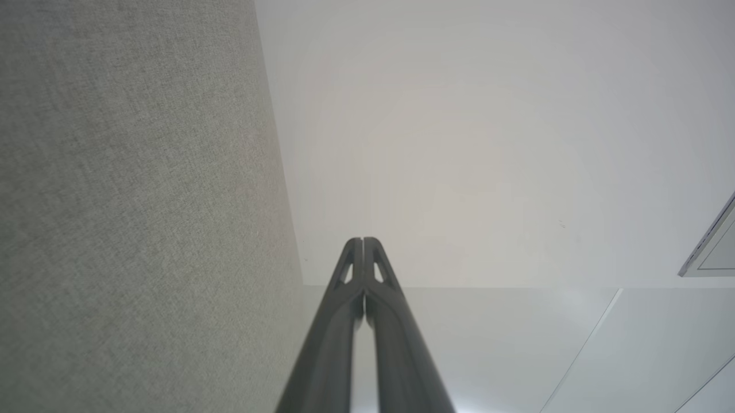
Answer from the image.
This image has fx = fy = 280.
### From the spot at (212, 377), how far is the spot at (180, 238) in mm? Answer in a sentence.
The direct distance between the spot at (212, 377) and the spot at (180, 238) works out to 126 mm.

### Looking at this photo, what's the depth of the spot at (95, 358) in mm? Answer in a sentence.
The camera depth at the spot at (95, 358) is 129 mm.

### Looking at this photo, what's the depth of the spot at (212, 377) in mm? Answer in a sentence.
As far as I can tell, the spot at (212, 377) is 223 mm from the camera.

